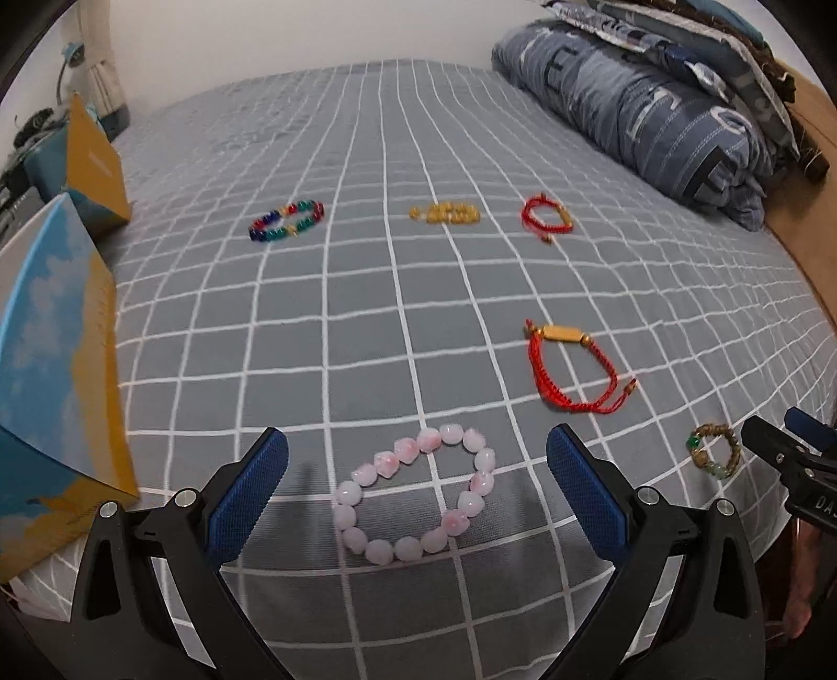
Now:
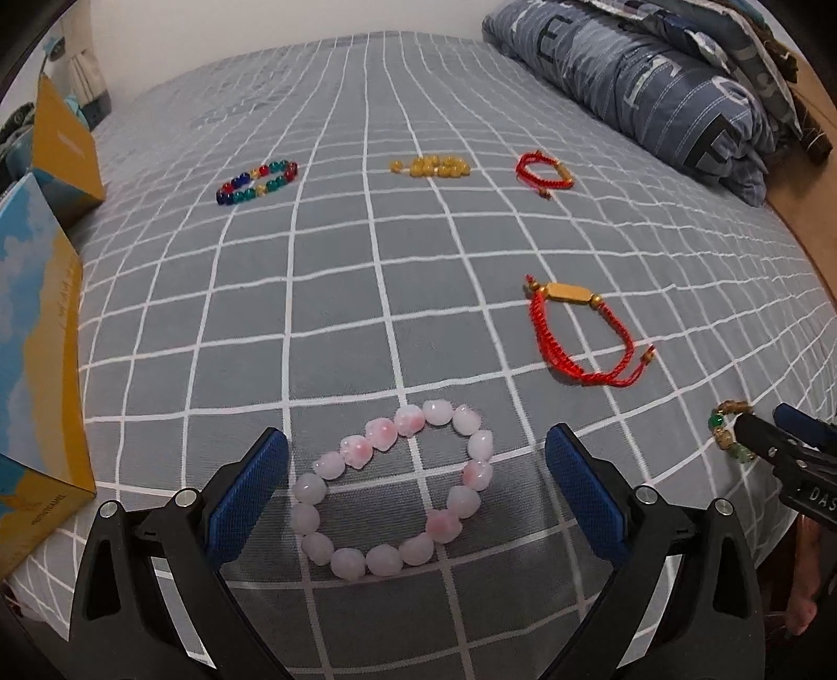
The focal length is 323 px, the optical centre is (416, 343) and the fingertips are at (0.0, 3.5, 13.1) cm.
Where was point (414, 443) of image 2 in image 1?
[432, 458]
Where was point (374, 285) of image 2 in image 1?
[399, 326]
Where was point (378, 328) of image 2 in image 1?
[402, 364]
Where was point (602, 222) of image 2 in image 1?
[598, 263]
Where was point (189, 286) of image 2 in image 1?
[231, 318]
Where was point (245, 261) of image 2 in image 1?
[283, 299]
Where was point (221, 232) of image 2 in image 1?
[258, 269]
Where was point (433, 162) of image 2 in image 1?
[447, 208]
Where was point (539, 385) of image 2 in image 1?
[534, 413]
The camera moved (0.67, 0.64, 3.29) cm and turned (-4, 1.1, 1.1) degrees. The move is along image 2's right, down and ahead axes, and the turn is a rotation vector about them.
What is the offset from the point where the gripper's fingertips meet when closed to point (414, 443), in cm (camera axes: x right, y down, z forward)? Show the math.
Match in image 1: (432, 458)
Lens distortion: too large to triangulate
Depth ~ 12.3 cm
Right of the camera = (x - centre x) * depth / focal length = (414 - 416) * 12.3 / 323 = -0.1 cm
Down from the camera = (y - centre y) * depth / focal length = (443 - 343) * 12.3 / 323 = 3.8 cm
From the fingertips = (right, down, depth) - fingertips = (-0.1, 3.8, 12.3) - (0.0, 3.5, 13.1) = (-0.1, 0.3, -0.8) cm
Between the fingers? yes
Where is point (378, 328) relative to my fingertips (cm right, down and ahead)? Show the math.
Match in image 1: (402, 364)
Lens distortion: small
Corrected for the turn = (402, 364) rotated by (4, -1.1, -1.1) degrees = (396, 342)
Parallax in x = 396 - 378 = 18 px
Pixels from centre = 396 - 416 = -20 px
Depth = (focal length * move right - pixels from centre * move ahead) / parallax = (323 * 0.67 - (-20) * 3.29) / 18 = (216.41 - (-65.8)) / 18 = 282.21 / 18 = 15.7 cm
Right of the camera = (x - centre x) * depth / focal length = (378 - 416) * 15.7 / 323 = -1.8 cm
Down from the camera = (y - centre y) * depth / focal length = (328 - 343) * 15.7 / 323 = -0.7 cm
From the fingertips = (right, down, depth) - fingertips = (-1.8, -0.7, 15.7) - (0.0, 3.5, 13.1) = (-1.8, -4.2, 2.6) cm
Between the fingers? no
